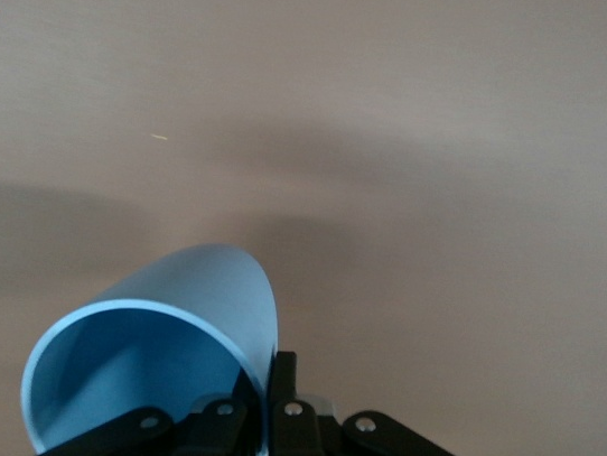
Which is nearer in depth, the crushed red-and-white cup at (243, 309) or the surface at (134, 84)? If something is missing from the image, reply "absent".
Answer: absent
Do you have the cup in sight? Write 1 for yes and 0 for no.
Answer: 1
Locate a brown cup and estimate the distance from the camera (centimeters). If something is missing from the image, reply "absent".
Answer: absent
